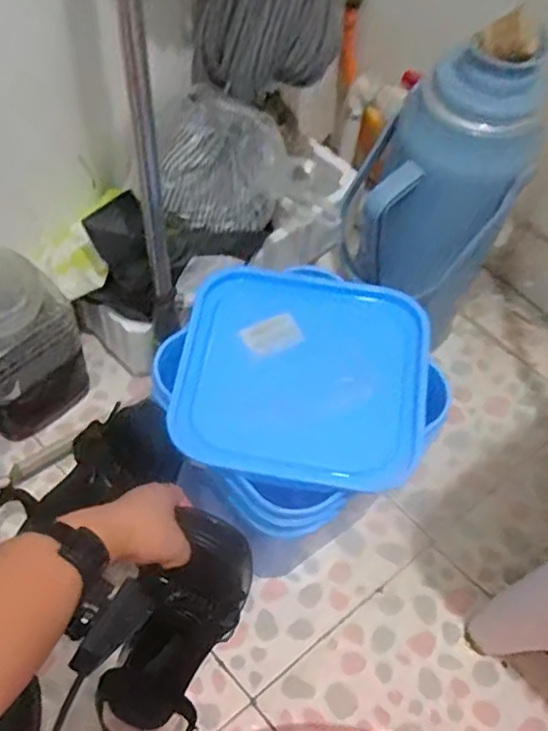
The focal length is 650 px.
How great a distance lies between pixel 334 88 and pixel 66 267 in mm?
522

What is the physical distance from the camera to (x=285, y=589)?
2.426ft

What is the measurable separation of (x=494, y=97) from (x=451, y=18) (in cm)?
27.3

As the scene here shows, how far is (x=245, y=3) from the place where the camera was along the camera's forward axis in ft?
2.654

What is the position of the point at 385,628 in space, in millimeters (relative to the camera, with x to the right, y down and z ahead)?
(131, 308, 722)

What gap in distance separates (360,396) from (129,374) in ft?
1.274

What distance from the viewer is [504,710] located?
27.19 inches

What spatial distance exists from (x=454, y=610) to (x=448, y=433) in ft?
0.815

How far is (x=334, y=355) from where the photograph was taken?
673mm

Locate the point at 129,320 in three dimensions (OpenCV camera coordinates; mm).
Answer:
(-187, -51, 848)

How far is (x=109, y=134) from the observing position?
0.872 m

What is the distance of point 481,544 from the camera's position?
78.4cm

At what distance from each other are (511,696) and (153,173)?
67.7 cm

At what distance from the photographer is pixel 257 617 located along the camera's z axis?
0.723m

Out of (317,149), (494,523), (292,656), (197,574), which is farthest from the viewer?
(317,149)

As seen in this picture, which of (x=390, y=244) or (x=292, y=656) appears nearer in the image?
(x=292, y=656)

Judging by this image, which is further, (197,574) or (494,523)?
(494,523)

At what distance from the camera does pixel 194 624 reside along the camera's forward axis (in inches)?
21.20

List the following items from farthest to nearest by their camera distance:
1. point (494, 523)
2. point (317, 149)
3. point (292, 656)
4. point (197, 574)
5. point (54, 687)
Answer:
point (317, 149) > point (494, 523) > point (292, 656) > point (54, 687) > point (197, 574)

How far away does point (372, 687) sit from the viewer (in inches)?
27.07

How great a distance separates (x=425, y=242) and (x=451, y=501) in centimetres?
31.3

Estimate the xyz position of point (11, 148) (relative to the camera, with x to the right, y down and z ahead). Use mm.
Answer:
(-308, -242, 796)

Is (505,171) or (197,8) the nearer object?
(505,171)
